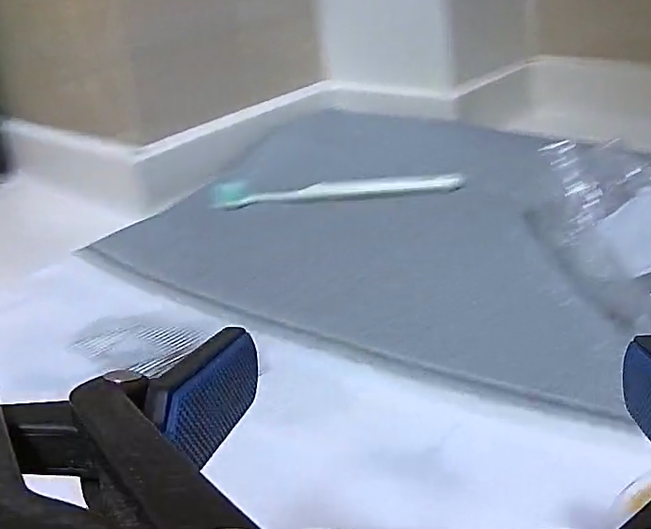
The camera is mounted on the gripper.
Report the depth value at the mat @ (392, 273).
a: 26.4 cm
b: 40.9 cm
b
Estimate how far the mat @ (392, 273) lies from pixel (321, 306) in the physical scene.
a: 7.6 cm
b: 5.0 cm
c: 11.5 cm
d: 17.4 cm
b
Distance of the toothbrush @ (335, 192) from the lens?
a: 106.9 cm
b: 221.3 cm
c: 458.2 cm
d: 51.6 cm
d
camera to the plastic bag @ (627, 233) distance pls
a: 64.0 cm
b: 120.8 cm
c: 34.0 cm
c
